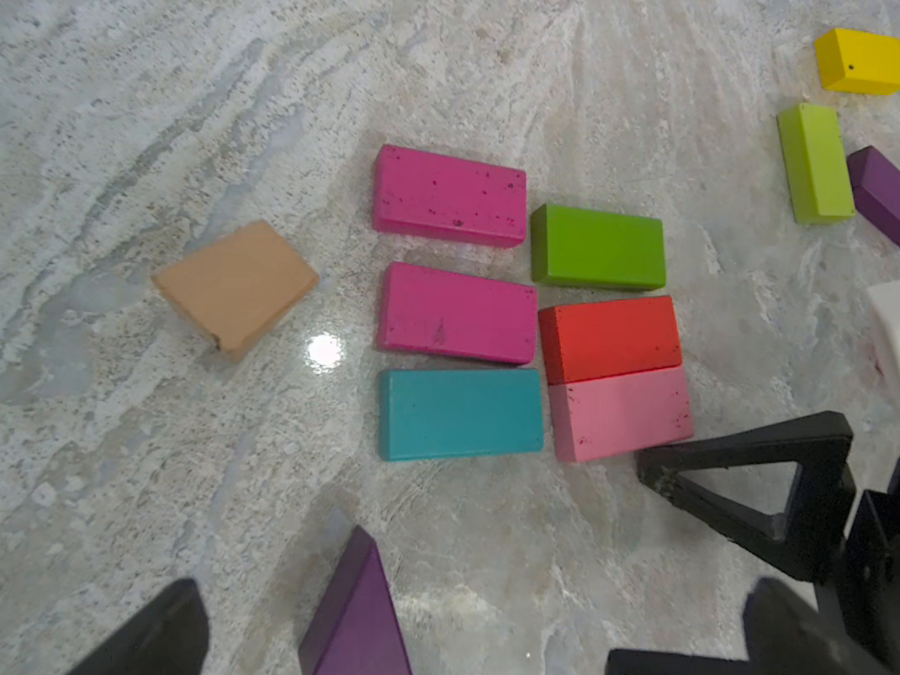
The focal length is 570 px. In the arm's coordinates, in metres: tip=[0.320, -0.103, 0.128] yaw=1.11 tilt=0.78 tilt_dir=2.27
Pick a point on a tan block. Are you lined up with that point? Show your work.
Tan block: at (241, 280)
Spot straight below the gripper: (359, 509)
Offset right in the picture ≈ -0.044 m
Offset up in the picture ≈ 0.069 m
Picture right, in the arm's axes = (cos(yaw), sin(yaw)) = (cos(1.11), sin(1.11)) = (0.445, 0.896)
Picture up, in the arm's axes = (-sin(yaw), cos(yaw)) = (-0.896, 0.445)
Move = offset right × picture right + offset up × picture up = -0.044 × (0.445, 0.896) + 0.069 × (-0.896, 0.445) = (-0.081, -0.009) m
New position = tip + move = (0.320, -0.103) + (-0.081, -0.009) = (0.239, -0.112) m
Length of the move = √((-0.081)² + (-0.009)²) = 0.081 m
Lined up (within 0.02 m)? 0.081 ≥ 0.02, so no
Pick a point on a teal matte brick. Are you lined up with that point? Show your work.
Teal matte brick: at (449, 413)
Spot straight below the gripper: (359, 509)
Offset right in the picture ≈ 0.028 m
Offset up in the picture ≈ 0.031 m
Picture right, in the arm's axes = (cos(yaw), sin(yaw)) = (cos(1.11), sin(1.11)) = (0.445, 0.896)
Picture up, in the arm's axes = (-sin(yaw), cos(yaw)) = (-0.896, 0.445)
Move = offset right × picture right + offset up × picture up = 0.028 × (0.445, 0.896) + 0.031 × (-0.896, 0.445) = (-0.015, 0.039) m
New position = tip + move = (0.320, -0.103) + (-0.015, 0.039) = (0.305, -0.064) m
Length of the move = √((-0.015)² + 0.039²) = 0.042 m
Lined up (within 0.02 m)? 0.042 ≥ 0.02, so no
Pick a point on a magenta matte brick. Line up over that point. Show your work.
Magenta matte brick: at (437, 196)
Spot straight below the gripper: (359, 509)
Offset right in the picture ≈ 0.022 m
Offset up in the picture ≈ 0.107 m
Picture right, in the arm's axes = (cos(yaw), sin(yaw)) = (cos(1.11), sin(1.11)) = (0.445, 0.896)
Picture up, in the arm's axes = (-sin(yaw), cos(yaw)) = (-0.896, 0.445)
Move = offset right × picture right + offset up × picture up = 0.022 × (0.445, 0.896) + 0.107 × (-0.896, 0.445) = (-0.086, 0.067) m
New position = tip + move = (0.320, -0.103) + (-0.086, 0.067) = (0.234, -0.036) m
Length of the move = √((-0.086)² + 0.067²) = 0.109 m
Lined up to begin with (within 0.02 m)? 0.109 ≥ 0.02, so no
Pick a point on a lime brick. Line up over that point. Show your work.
Lime brick: at (589, 248)
Spot straight below the gripper: (359, 509)
Offset right in the picture ≈ 0.089 m
Offset up in the picture ≈ 0.095 m
Picture right, in the arm's axes = (cos(yaw), sin(yaw)) = (cos(1.11), sin(1.11)) = (0.445, 0.896)
Picture up, in the arm's axes = (-sin(yaw), cos(yaw)) = (-0.896, 0.445)
Move = offset right × picture right + offset up × picture up = 0.089 × (0.445, 0.896) + 0.095 × (-0.896, 0.445) = (-0.046, 0.122) m
New position = tip + move = (0.320, -0.103) + (-0.046, 0.122) = (0.274, 0.019) m
Length of the move = √((-0.046)² + 0.122²) = 0.130 m
Lined up to begin with (within 0.02 m)? 0.130 ≥ 0.02, so no
